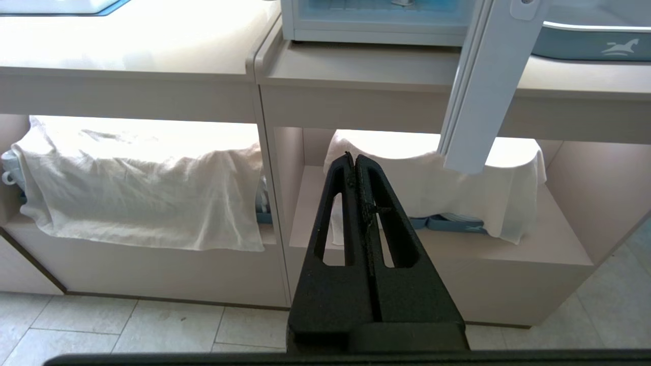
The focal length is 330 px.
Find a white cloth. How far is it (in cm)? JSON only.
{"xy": [143, 183], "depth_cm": 90.1}
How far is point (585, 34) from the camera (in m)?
0.59
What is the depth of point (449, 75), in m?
0.56
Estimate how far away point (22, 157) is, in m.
0.91
